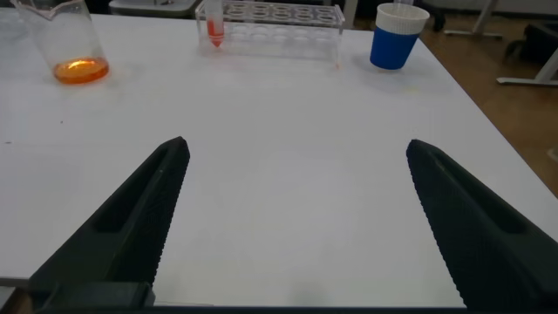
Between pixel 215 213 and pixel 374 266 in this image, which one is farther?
pixel 215 213

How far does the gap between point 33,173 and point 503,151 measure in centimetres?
53.8

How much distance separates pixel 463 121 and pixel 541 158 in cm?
154.1

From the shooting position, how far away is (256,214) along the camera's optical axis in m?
0.27

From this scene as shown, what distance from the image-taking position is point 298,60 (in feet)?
1.64

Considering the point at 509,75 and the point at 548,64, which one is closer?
the point at 548,64

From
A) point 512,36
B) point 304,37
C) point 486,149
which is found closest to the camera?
point 486,149

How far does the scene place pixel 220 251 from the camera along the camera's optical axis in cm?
23.9

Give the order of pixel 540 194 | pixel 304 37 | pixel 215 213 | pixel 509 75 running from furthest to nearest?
pixel 509 75
pixel 304 37
pixel 540 194
pixel 215 213

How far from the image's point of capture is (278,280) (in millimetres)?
225

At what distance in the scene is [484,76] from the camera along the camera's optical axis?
82.35 inches

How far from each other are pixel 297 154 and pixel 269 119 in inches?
2.92

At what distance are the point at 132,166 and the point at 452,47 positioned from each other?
2.92 m

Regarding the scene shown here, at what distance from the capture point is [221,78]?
0.44m

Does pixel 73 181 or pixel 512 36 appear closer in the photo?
pixel 73 181

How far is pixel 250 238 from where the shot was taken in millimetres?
250

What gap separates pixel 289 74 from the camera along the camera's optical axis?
46.3cm

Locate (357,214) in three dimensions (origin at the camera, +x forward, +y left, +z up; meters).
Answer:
(0.274, -0.078, -0.052)

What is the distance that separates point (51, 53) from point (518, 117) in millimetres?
2236

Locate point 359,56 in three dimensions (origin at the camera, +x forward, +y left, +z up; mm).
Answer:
(524, -154, 193)

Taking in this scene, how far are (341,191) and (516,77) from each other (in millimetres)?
2593

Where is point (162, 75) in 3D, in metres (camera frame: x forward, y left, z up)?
(0.441, 0.179, 0.132)

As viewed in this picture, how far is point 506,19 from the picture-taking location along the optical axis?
10.271 feet
